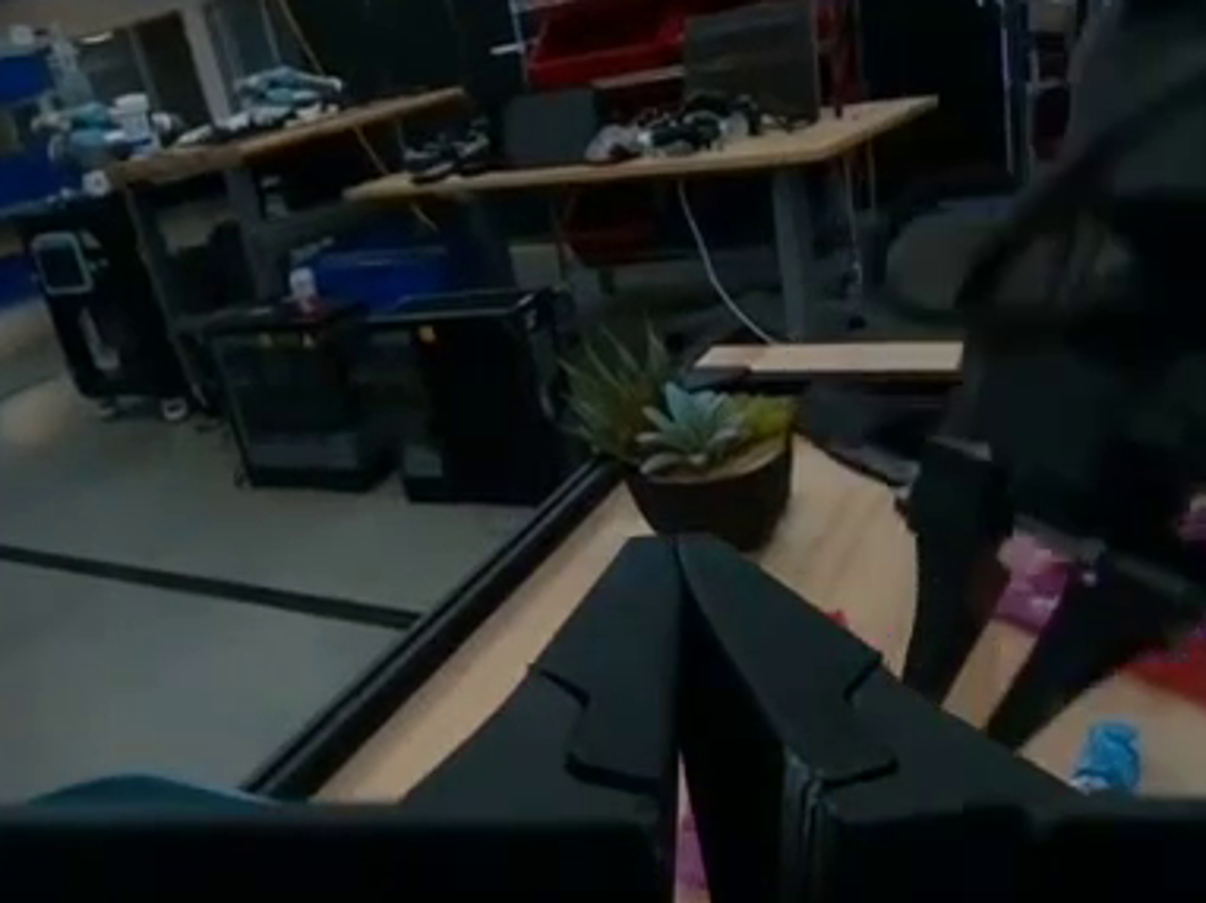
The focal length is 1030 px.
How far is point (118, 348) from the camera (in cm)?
402.5
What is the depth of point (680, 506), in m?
0.574
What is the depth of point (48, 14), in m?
5.221
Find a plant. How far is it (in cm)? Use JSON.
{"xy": [696, 440], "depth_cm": 55.7}
